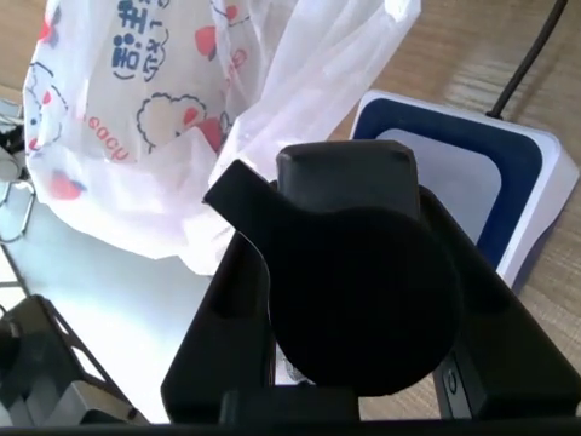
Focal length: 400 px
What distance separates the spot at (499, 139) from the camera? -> Around 152 millimeters
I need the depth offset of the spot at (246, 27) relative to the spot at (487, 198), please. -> Around 197 millimeters
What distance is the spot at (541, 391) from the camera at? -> Around 66 millimeters
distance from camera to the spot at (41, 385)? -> Around 501 millimeters
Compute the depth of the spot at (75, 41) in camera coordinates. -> Around 292 millimeters
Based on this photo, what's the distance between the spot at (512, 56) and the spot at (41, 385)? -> Around 599 millimeters
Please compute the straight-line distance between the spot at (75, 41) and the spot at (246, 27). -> Around 138 millimeters
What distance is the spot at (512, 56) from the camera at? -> Around 216 millimeters
